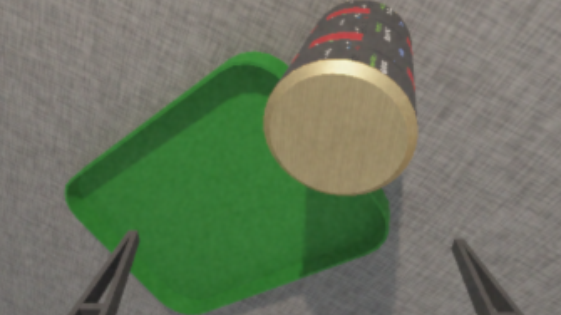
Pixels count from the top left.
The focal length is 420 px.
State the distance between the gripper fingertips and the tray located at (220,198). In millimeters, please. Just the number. 238
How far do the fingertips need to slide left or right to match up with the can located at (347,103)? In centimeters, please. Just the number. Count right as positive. 2.2
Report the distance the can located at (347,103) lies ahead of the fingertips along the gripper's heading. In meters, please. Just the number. 0.049
